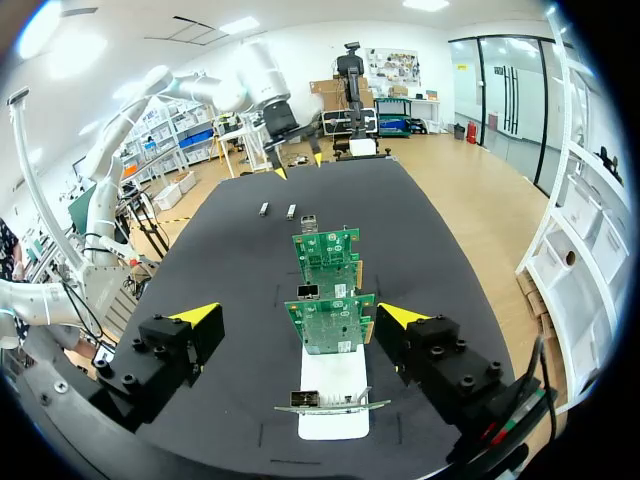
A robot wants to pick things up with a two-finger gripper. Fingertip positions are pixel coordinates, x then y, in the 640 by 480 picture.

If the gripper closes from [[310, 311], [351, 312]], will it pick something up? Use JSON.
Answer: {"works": false, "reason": "too_narrow"}

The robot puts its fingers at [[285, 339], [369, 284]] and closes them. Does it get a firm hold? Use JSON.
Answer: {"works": false, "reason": "slips"}

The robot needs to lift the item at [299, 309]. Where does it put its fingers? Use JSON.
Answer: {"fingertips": [[283, 310], [380, 311]]}

